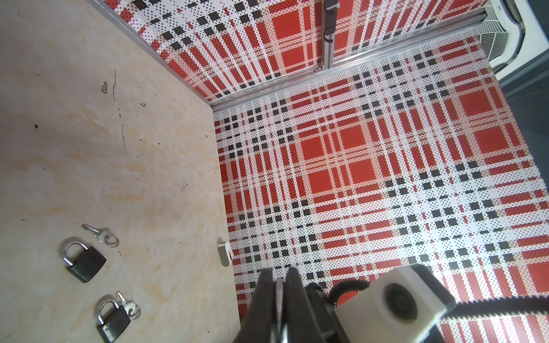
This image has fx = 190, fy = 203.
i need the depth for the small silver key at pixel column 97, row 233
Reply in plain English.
The depth is 28 cm.
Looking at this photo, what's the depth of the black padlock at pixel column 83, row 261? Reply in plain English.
Around 25 cm.
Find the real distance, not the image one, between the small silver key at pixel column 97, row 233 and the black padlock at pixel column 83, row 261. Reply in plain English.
I'd say 4 cm.
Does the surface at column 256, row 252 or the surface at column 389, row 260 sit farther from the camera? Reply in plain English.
The surface at column 256, row 252 is more distant.
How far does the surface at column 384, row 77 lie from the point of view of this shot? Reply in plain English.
I'd say 67 cm.
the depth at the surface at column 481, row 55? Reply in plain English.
Close to 62 cm.
